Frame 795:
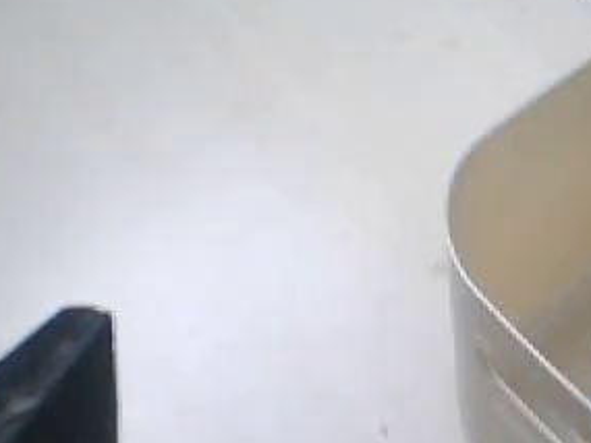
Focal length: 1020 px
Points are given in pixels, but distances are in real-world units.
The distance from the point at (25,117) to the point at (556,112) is 332 millimetres.
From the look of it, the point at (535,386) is 336 millimetres from the camera.
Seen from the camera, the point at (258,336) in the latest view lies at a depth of 490 millimetres.
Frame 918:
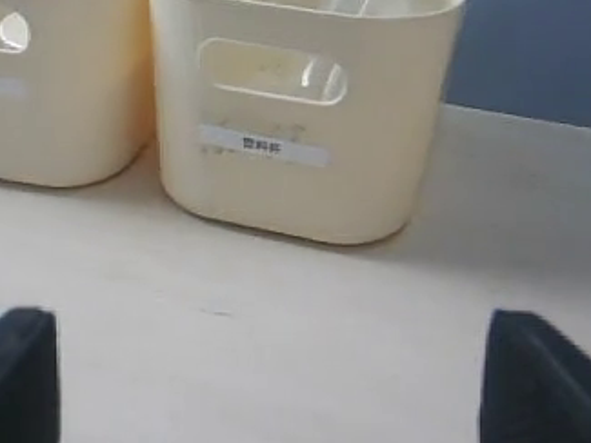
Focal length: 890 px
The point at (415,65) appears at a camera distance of 446 millimetres.
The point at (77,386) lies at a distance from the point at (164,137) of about 160 millimetres.
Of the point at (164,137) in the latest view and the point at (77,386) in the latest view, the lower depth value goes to the point at (77,386) in the latest view.
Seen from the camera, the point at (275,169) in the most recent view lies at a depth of 483 millimetres.
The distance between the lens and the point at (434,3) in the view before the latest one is 609 millimetres.
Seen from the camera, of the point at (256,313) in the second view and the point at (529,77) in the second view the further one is the point at (529,77) in the second view.
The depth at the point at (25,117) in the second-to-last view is 594 millimetres.
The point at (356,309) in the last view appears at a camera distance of 461 millimetres.
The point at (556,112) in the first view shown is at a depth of 379 millimetres.
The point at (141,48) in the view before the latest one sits 617 millimetres from the camera.
